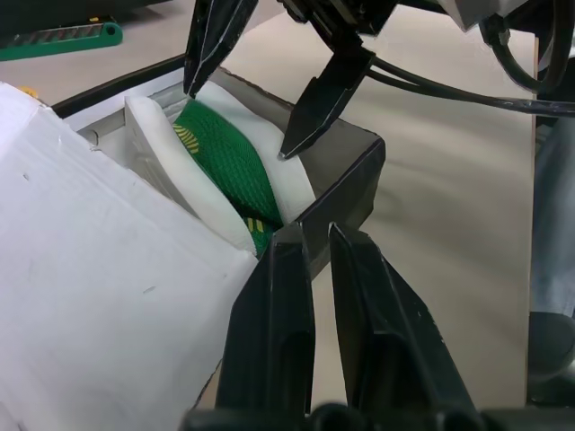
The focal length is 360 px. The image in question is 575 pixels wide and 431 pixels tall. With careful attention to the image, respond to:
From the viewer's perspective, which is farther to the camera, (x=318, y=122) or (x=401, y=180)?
(x=401, y=180)

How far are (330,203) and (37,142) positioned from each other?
148mm

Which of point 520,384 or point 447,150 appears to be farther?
point 447,150

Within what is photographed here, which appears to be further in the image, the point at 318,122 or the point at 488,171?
the point at 488,171

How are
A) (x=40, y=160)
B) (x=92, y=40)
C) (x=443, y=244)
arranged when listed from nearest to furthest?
(x=40, y=160) < (x=443, y=244) < (x=92, y=40)

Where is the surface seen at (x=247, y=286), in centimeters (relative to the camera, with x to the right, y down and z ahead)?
(-0.8, 1.4, 7.2)

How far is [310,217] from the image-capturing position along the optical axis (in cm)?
17.5

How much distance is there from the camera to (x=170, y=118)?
25.3 cm

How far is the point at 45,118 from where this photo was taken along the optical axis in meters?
0.178

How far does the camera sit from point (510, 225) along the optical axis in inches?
10.24

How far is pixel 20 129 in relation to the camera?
0.175 metres

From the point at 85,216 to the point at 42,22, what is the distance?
1.145ft

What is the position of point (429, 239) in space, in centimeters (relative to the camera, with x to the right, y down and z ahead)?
(9.8, 1.6, 24.5)

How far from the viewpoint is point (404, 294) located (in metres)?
0.068

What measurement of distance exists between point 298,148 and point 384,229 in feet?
0.311

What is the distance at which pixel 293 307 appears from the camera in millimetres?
64

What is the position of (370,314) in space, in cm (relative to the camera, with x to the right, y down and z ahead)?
(1.5, 1.8, 6.4)

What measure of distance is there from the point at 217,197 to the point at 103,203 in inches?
2.08

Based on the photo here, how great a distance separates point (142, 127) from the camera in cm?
20.0

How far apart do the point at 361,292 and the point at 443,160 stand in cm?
27.6

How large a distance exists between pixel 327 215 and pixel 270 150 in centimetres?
4.8

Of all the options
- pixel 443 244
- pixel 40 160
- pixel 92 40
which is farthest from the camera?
pixel 92 40

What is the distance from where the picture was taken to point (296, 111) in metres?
0.192
